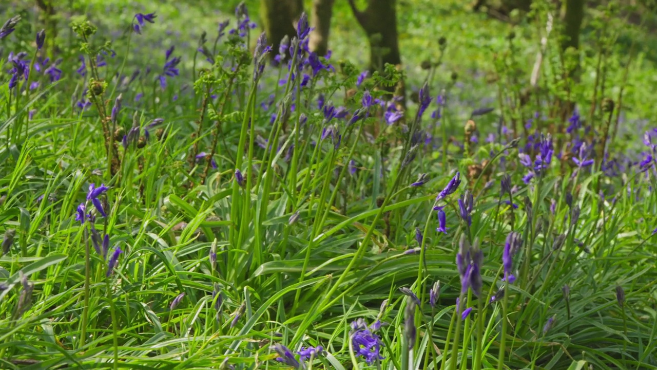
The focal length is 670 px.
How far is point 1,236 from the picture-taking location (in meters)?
2.34

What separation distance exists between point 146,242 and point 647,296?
2035mm

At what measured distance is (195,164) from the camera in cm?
330

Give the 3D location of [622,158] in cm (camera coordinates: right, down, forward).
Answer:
(269, -25, 610)

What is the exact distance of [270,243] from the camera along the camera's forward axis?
8.60ft

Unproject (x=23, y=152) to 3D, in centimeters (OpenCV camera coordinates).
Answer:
(-116, -12, 255)

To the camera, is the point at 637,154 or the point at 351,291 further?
the point at 637,154

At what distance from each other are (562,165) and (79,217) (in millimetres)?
3426

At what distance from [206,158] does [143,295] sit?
1.10 m

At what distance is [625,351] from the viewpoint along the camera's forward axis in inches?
96.0

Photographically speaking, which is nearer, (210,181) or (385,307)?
(385,307)

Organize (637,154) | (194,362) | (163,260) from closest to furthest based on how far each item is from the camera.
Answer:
1. (194,362)
2. (163,260)
3. (637,154)

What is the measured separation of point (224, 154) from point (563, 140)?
9.96 feet

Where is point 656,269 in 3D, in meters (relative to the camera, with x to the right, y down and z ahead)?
(1.44, 0.37, 2.94)

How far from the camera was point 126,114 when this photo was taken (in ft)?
12.0

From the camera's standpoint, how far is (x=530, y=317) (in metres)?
2.42

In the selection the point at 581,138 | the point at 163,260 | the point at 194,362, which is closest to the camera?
the point at 194,362

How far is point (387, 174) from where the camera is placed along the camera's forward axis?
3.73 metres

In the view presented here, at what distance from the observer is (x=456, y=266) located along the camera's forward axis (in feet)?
8.02

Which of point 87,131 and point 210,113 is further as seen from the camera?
point 87,131

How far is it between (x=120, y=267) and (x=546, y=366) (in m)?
1.48

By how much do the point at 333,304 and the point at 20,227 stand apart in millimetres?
1104

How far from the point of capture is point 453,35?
16438 millimetres
